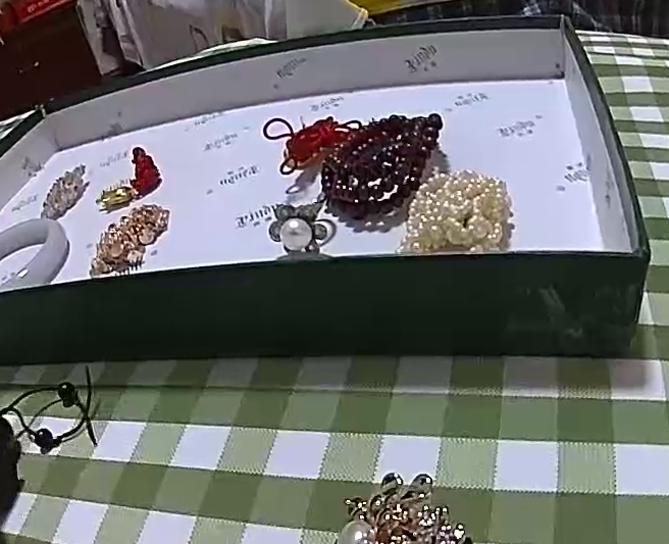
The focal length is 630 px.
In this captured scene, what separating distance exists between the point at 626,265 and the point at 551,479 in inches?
2.10

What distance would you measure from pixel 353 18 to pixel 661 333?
43.5cm

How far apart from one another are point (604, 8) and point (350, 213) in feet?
1.791

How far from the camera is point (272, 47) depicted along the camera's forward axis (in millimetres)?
337

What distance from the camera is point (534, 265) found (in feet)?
0.464

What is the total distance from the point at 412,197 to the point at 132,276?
10.9 cm

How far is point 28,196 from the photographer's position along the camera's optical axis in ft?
1.147

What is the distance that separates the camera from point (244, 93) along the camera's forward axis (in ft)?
1.167

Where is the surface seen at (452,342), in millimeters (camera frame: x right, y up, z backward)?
(32, -19, -166)

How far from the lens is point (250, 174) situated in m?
0.284

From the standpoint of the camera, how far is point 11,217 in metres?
0.331

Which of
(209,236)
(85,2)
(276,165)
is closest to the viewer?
(209,236)

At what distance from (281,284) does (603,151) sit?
120 mm

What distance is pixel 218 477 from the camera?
0.154 metres

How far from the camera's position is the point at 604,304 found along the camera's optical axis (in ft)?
0.473

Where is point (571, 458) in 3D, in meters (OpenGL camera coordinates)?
(0.056, -0.043, -0.135)

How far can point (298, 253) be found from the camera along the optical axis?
0.725ft

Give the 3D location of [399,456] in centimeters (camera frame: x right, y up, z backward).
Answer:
(1.6, -4.5, -14.7)

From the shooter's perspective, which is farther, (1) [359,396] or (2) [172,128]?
(2) [172,128]

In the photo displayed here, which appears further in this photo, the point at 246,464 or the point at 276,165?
the point at 276,165

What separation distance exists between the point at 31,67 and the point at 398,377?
221.5cm

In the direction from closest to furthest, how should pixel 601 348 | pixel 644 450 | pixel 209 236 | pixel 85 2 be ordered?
1. pixel 644 450
2. pixel 601 348
3. pixel 209 236
4. pixel 85 2

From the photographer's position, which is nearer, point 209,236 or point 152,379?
point 152,379
